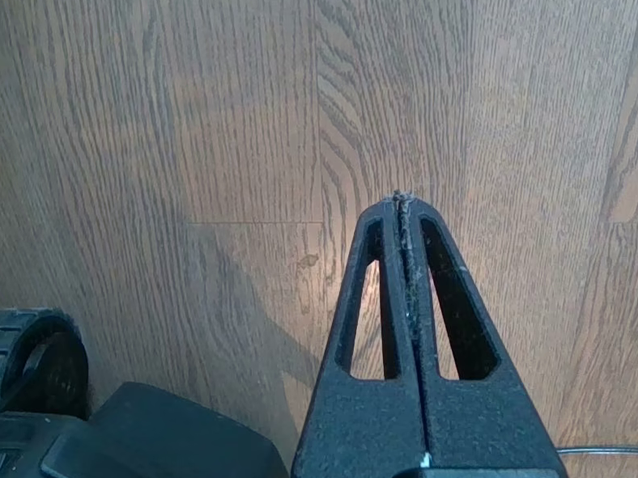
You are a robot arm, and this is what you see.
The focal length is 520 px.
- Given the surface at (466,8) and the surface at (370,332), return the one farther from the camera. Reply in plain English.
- The surface at (370,332) lies farther out.
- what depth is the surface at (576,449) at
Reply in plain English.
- 54.4 centimetres from the camera.
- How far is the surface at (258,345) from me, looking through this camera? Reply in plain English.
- 54.0 centimetres or so.
